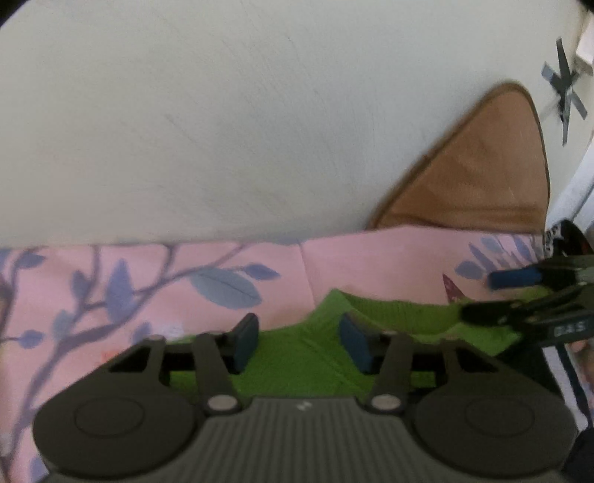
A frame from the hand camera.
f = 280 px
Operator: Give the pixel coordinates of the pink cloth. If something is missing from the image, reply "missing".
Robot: (149,282)
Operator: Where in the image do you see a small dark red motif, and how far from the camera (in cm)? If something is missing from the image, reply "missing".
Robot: (453,288), 21.6 cm
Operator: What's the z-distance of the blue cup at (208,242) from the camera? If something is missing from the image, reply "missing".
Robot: missing
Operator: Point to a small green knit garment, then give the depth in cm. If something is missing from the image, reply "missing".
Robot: (316,357), 14.9 cm
